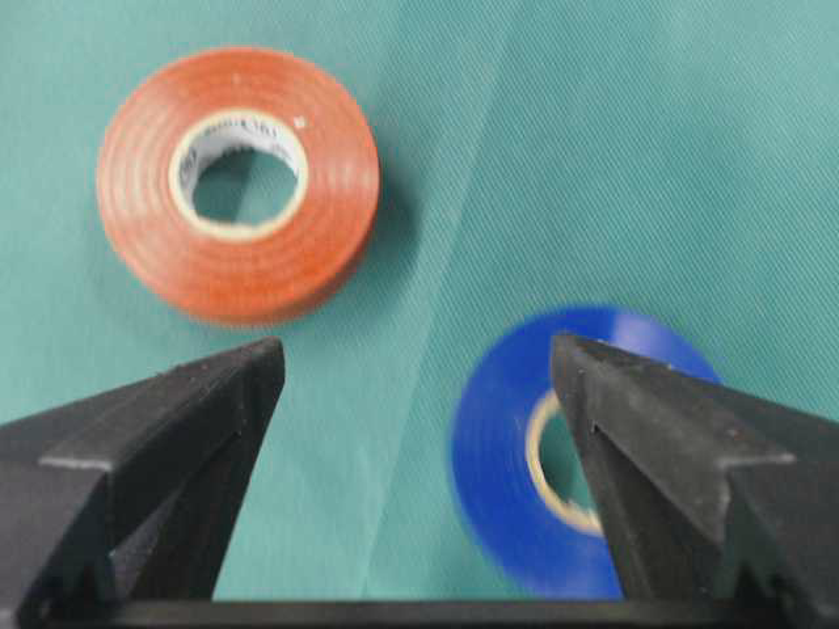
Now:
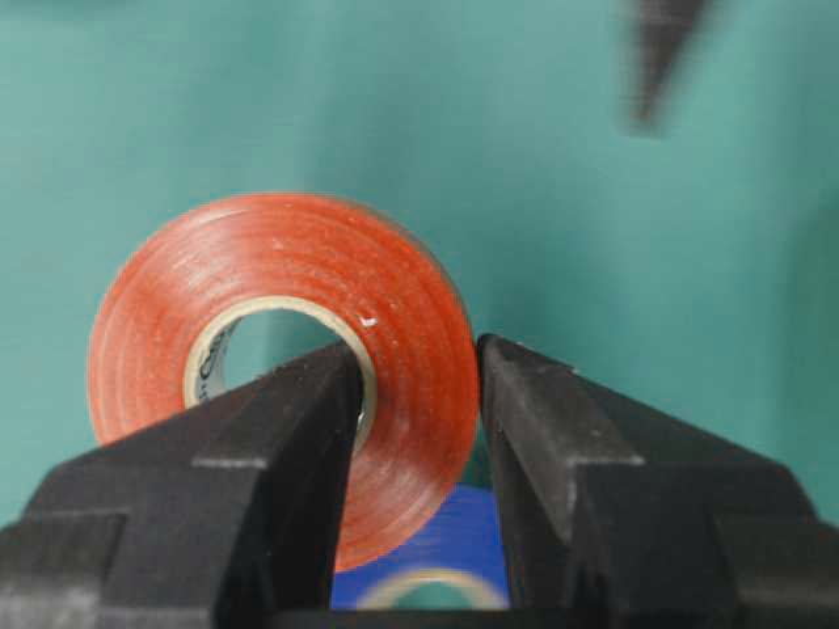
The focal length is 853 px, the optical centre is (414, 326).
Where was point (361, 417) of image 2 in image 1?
moved
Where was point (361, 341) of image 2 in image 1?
moved
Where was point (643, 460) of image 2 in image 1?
on the gripper
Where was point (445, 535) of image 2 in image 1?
hidden
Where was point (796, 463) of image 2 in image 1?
out of view
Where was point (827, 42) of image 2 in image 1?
out of view
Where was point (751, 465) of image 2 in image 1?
on the gripper
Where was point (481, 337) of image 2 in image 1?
on the gripper
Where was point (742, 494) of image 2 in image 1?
on the gripper
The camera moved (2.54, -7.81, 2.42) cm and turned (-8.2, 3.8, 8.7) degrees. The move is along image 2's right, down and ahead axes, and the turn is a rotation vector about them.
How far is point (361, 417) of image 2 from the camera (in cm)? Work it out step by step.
Same point in image 1: it moved, so can't triangulate
Estimated depth ~ 14.8 cm
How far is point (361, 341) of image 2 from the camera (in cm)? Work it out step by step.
Same point in image 1: it moved, so can't triangulate
Estimated depth ~ 14.0 cm
